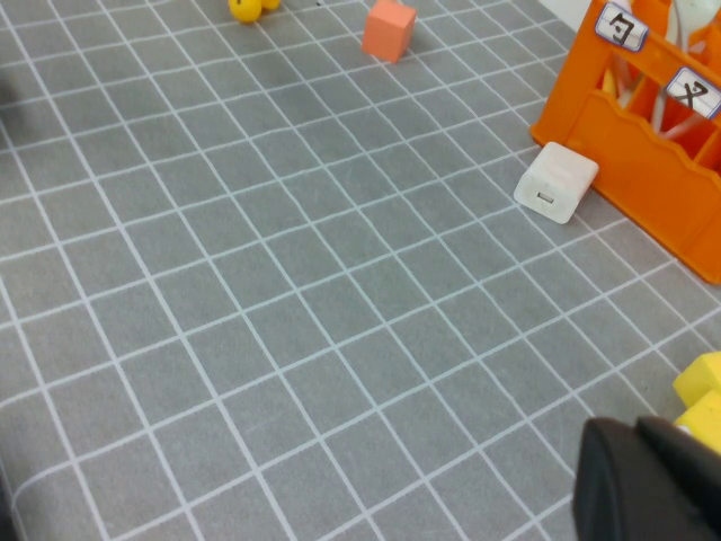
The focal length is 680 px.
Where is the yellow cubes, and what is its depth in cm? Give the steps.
Pixel: (703, 383)
Opposite edges: (693, 361), (707, 392)
Size in the image = √((707 - 693)² + (392 - 361)²) = 34 px
Real size ≈ 2.0 cm
Distance from the camera = focal length · real size / size in the image = 680 · 2.0 / 34 = 40.0 cm
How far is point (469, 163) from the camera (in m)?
0.564
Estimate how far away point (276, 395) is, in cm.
40.6
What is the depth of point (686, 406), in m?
0.450
